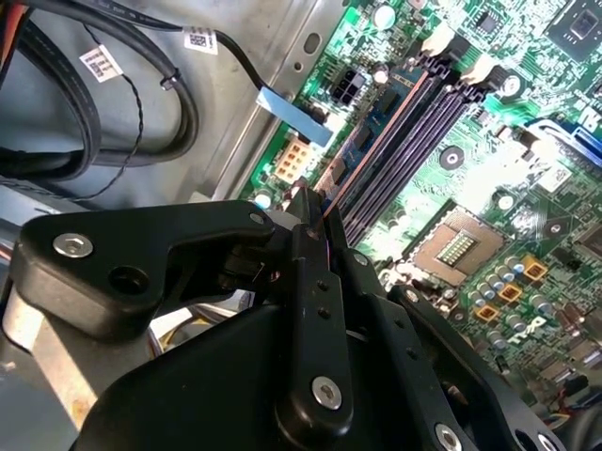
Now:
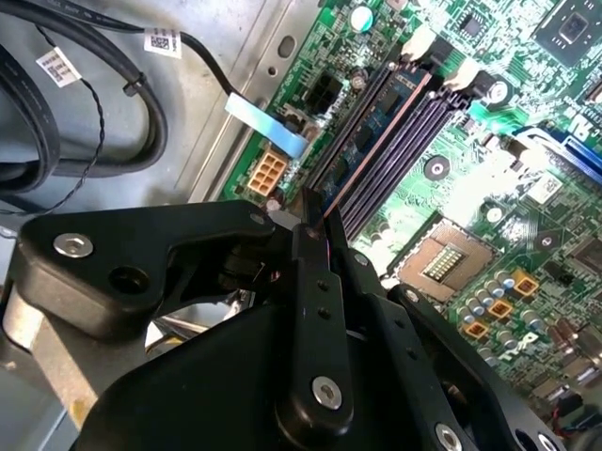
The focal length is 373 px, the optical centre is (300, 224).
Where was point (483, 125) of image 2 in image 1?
[497, 117]
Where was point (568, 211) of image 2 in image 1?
[577, 200]
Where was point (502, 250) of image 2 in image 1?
[513, 236]
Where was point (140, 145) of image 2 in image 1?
[172, 135]
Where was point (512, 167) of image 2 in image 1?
[523, 157]
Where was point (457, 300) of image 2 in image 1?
[469, 284]
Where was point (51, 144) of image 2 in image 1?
[94, 135]
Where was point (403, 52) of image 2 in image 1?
[424, 48]
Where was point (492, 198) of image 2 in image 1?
[504, 187]
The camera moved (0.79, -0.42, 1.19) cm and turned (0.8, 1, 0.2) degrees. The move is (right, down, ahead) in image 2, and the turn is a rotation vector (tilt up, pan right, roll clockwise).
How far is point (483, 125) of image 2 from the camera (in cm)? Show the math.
In image 1: (497, 117)
Lens distortion: small
Corrected for the turn = (497, 117) rotated by (-0.8, -1, -0.2) degrees = (488, 123)
Parallax in x = 488 - 483 = 5 px, too small to triangulate
Estimated depth ≈ 16.2 cm
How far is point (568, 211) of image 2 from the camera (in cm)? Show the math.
In image 1: (577, 200)
Lens distortion: small
Corrected for the turn = (577, 200) rotated by (-0.8, -1, -0.2) degrees = (567, 205)
Parallax in y = 205 - 211 = -6 px, too small to triangulate
Estimated depth ≈ 18.2 cm
